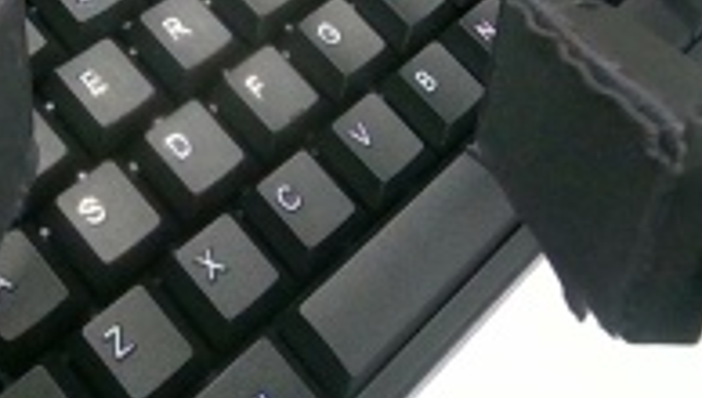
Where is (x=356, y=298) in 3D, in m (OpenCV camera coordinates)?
(0.000, 0.016, 0.136)

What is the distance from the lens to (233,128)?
141 millimetres

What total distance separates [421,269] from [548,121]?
0.048 meters

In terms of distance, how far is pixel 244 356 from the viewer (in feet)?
0.416

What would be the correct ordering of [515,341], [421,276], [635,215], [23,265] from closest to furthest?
[635,215] < [23,265] < [421,276] < [515,341]

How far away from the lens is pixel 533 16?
0.103 meters

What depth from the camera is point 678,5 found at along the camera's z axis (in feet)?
0.602

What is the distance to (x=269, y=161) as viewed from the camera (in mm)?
142

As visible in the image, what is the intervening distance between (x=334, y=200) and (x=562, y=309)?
5.7 cm

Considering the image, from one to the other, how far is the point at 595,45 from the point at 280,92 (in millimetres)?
62

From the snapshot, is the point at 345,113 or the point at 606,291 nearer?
the point at 606,291

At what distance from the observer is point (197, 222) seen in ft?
0.440

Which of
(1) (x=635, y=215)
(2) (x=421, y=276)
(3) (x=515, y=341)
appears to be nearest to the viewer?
(1) (x=635, y=215)

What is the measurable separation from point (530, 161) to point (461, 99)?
2.02 inches

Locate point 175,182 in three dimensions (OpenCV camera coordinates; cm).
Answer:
(-3.0, -0.3, 13.1)

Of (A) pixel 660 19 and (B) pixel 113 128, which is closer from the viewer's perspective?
(B) pixel 113 128

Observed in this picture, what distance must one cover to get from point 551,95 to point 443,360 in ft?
0.236

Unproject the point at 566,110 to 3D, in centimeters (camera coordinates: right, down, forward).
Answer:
(2.5, -1.1, 9.8)

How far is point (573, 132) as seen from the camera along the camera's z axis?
9.7 centimetres

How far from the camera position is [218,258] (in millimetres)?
129

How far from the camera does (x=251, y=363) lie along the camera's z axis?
0.416ft

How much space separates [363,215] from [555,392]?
52mm
